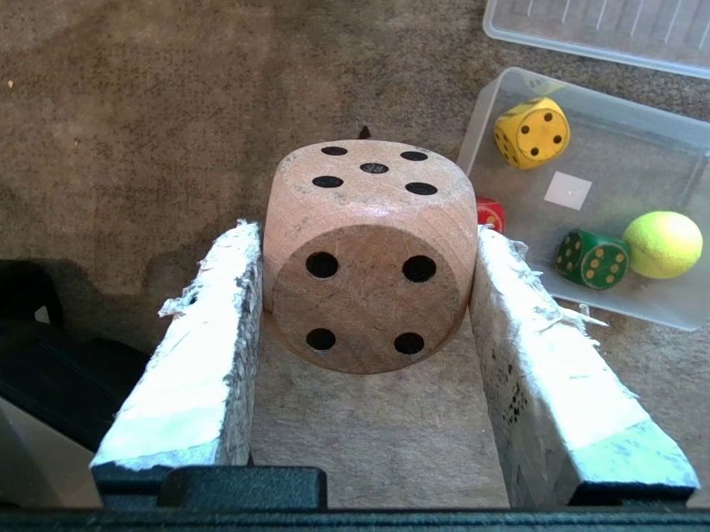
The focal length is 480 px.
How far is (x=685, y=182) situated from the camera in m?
0.50

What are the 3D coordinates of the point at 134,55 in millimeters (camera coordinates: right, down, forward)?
(-210, -200, 441)

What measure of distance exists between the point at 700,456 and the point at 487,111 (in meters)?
0.51

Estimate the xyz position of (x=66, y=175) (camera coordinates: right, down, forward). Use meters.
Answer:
(-0.296, -0.093, 0.472)

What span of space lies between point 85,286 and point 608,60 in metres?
0.58

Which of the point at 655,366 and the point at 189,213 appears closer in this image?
the point at 189,213

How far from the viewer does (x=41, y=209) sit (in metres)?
0.48

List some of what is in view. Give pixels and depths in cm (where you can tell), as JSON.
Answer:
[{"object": "yellow-green tennis ball", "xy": [663, 244], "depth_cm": 46.2}, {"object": "green die", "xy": [592, 259], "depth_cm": 46.9}, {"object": "red die", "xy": [489, 213]}, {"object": "yellow die", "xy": [533, 132], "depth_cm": 42.6}, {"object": "tan die", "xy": [366, 252]}]

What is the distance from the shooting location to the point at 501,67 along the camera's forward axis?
1.506 ft

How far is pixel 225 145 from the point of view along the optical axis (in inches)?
18.50

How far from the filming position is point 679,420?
1.941 ft

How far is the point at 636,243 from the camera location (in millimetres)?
475

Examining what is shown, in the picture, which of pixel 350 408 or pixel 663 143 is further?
pixel 350 408

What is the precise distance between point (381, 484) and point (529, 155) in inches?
16.72

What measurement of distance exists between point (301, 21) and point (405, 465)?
50.8cm

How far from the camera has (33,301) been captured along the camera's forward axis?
18.46 inches

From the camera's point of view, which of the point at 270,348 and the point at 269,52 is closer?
the point at 269,52

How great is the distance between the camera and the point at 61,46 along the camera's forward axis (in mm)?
436
